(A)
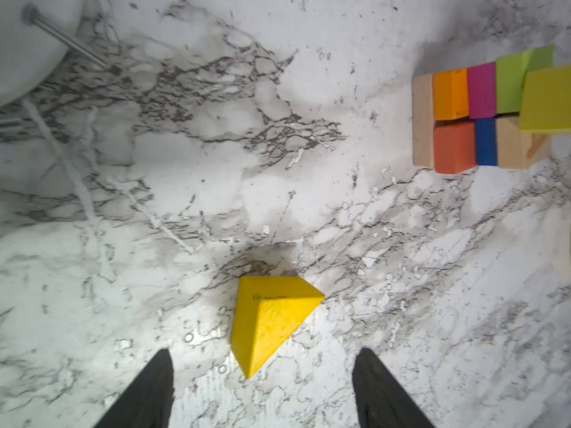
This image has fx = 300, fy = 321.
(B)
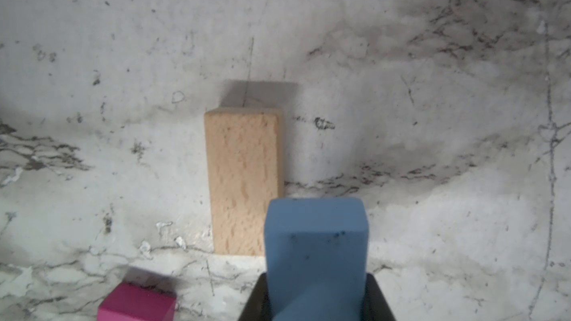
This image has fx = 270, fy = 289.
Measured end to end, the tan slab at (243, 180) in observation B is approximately 6.0 centimeters.
